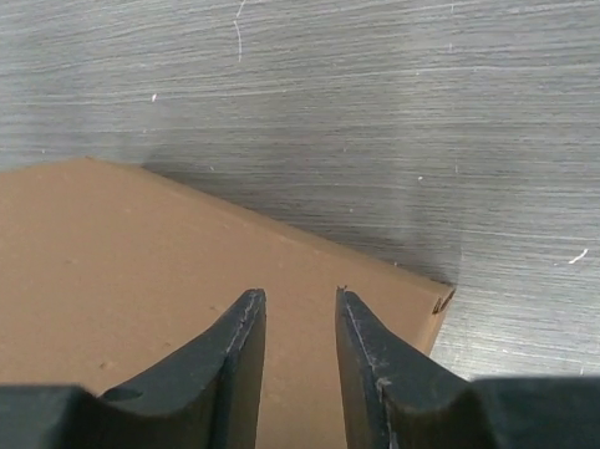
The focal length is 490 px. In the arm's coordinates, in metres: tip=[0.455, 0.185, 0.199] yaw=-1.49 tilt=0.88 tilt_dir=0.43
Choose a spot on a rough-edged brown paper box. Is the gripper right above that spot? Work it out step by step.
Rough-edged brown paper box: pixel (74, 270)
Spot straight below the gripper: (407, 249)
Offset right in the picture ~ -0.127 m
Offset up in the picture ~ -0.002 m
Picture right, in the arm's axes = (cos(yaw), sin(yaw)) = (cos(-1.49), sin(-1.49)) = (0.081, -0.997)
Picture up, in the arm's axes = (-sin(yaw), cos(yaw)) = (0.997, 0.081)
Move = offset right * picture right + offset up * picture up = -0.127 * (0.081, -0.997) + (-0.002) * (0.997, 0.081) = (-0.012, 0.126) m
New position = tip + move = (0.455, 0.185) + (-0.012, 0.126) = (0.443, 0.311) m
Distance to move = sqrt((-0.012)**2 + 0.126**2) = 0.127 m
Lined up (within 0.02 m)? 0.127 >= 0.02, so no
